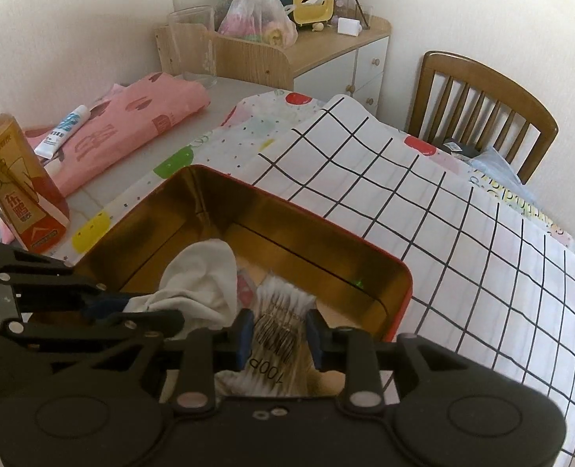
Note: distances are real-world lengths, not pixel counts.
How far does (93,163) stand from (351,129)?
12.49 inches

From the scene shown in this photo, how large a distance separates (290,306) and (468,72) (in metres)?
0.877

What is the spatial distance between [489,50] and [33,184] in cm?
106.7

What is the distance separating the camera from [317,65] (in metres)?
0.477

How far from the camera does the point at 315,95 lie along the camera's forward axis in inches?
20.81

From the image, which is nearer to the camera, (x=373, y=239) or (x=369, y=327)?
(x=369, y=327)

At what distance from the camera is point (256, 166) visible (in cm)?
29.0

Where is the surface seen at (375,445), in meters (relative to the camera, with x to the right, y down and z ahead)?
(0.016, 0.038, 0.041)

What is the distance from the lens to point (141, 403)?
49mm

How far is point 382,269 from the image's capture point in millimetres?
174

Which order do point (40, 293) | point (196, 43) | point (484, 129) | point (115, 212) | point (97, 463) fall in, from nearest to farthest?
point (97, 463)
point (40, 293)
point (115, 212)
point (196, 43)
point (484, 129)

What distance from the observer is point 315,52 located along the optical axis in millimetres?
504

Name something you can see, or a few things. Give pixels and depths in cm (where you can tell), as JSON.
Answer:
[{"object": "red-gold bottle", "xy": [14, 184]}, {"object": "grid-patterned cloth", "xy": [423, 199], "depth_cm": 27.8}, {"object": "tube", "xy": [63, 130], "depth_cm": 36.1}]

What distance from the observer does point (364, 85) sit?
734mm

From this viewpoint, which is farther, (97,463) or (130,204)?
(130,204)

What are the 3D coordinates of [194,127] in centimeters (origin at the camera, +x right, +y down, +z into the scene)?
(-12.2, -14.1, 35.9)

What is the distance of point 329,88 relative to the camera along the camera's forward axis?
566mm

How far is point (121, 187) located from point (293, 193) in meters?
0.194
